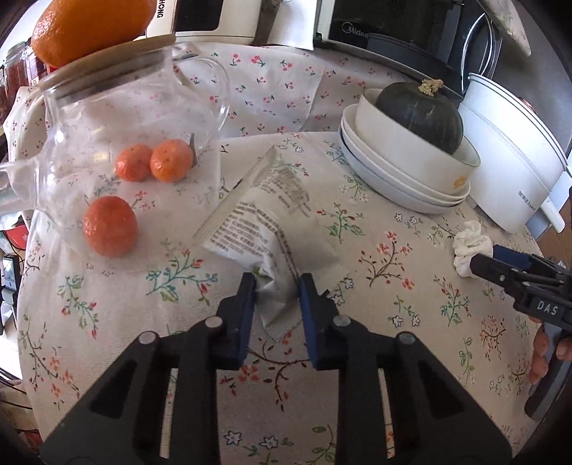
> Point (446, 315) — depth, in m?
0.123 meters
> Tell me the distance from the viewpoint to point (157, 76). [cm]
8.0 centimeters
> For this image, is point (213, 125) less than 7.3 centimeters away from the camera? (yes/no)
no
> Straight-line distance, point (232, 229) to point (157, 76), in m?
0.091 meters
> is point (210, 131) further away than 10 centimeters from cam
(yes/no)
yes
